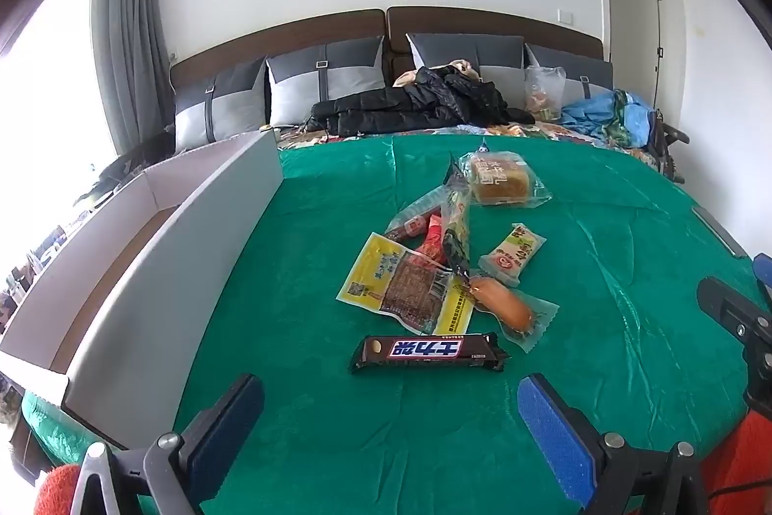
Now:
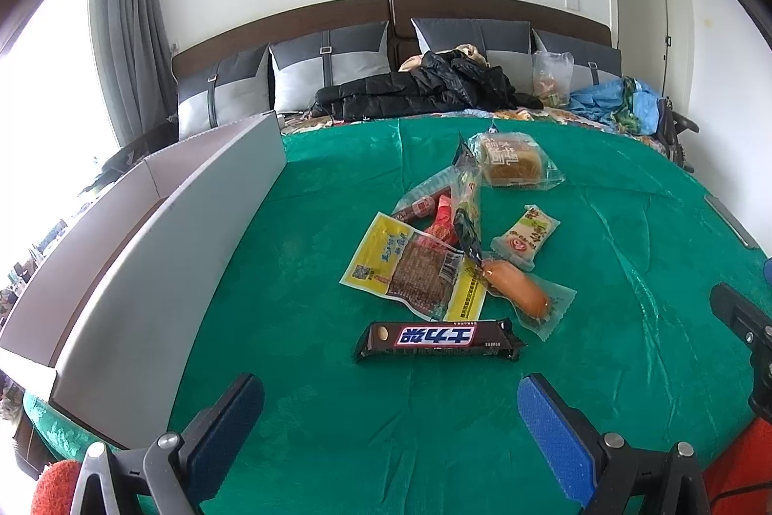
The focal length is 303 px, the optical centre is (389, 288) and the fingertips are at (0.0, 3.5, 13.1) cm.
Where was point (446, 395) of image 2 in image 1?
[434, 403]
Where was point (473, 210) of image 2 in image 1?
[462, 229]
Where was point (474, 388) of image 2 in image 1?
[460, 396]
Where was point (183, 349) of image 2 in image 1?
[186, 360]
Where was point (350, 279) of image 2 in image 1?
[345, 296]
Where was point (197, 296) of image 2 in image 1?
[198, 311]
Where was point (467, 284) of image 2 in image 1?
[455, 300]
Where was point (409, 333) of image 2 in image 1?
[401, 346]
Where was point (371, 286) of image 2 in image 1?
[365, 302]
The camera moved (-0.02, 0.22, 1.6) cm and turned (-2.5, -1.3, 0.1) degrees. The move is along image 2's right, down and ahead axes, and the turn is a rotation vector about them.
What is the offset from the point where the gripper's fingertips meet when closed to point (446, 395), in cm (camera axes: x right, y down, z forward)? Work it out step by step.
In image 1: (434, 403)
Lens distortion: small
Corrected for the turn = (434, 403) rotated by (2.5, 1.3, -0.1) degrees = (440, 388)
Parallax in y = 388 - 395 = -7 px, too small to triangulate
Estimated depth ≈ 17.9 cm
Right of the camera ≈ 3.6 cm
Down from the camera ≈ 6.7 cm
Offset = (right, down, depth) - fingertips = (3.6, 6.7, 17.9) - (0.0, 3.5, 13.1) = (3.6, 3.2, 4.8) cm
Between the fingers? no
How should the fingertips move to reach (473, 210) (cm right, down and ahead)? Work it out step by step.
In image 1: (462, 229)
Lens distortion: small
Corrected for the turn = (462, 229) rotated by (2.5, 1.3, -0.1) degrees = (470, 215)
Parallax in y = 215 - 210 = 5 px, too small to triangulate
Estimated depth ≈ 24.8 cm
Right of the camera ≈ 7.3 cm
Down from the camera ≈ -6.7 cm
Offset = (right, down, depth) - fingertips = (7.3, -6.7, 24.8) - (0.0, 3.5, 13.1) = (7.3, -10.2, 11.7) cm
Between the fingers? no
